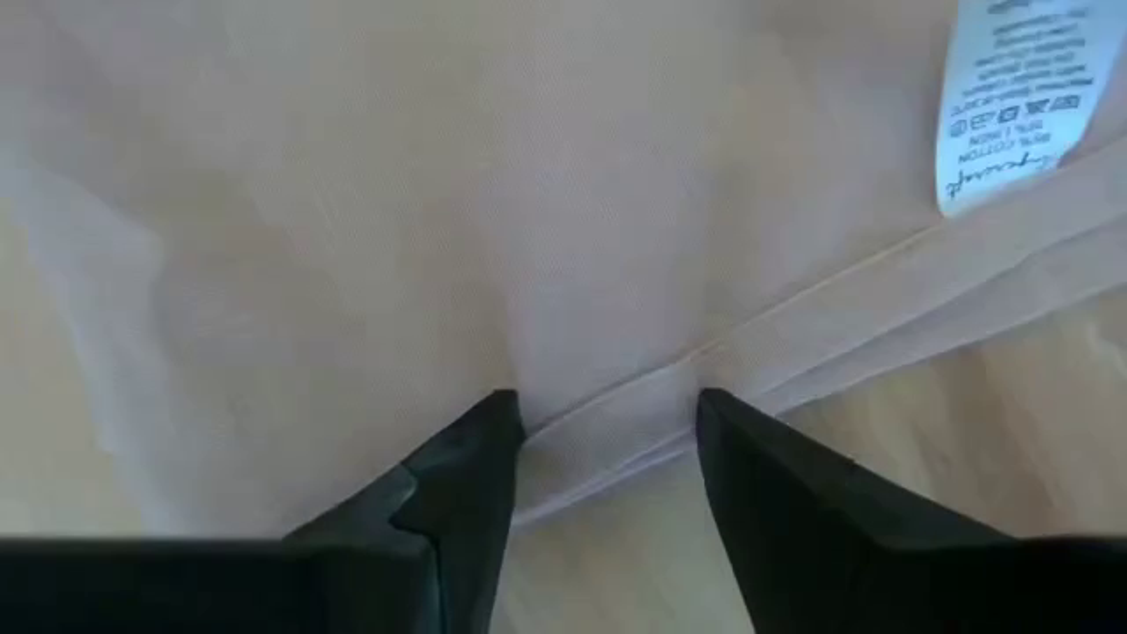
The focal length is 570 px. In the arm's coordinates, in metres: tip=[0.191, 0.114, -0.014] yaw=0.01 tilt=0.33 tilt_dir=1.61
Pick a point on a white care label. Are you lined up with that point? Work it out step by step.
White care label: pixel (1034, 46)
Where the gripper would land: (615, 412)
Offset right in the image ≈ 0.073 m
Offset up in the image ≈ 0.066 m
Image right, in the arm's axes = (cos(yaw), sin(yaw)) = (cos(0.01), sin(0.01)) = (1.000, 0.010)
Image up, in the arm's axes = (-sin(yaw), cos(yaw)) = (-0.010, 1.000)
Move = offset right × image right + offset up × image up = 0.073 × (1.000, 0.010) + 0.066 × (-0.010, 1.000) = (0.072, 0.067) m
Goal = tip + move = (0.191, 0.114) + (0.072, 0.067) = (0.263, 0.181) m
Distance to move = √(0.072² + 0.067²) = 0.098 m
Lined up (within 0.02 m)? 0.098 ≥ 0.02, so no
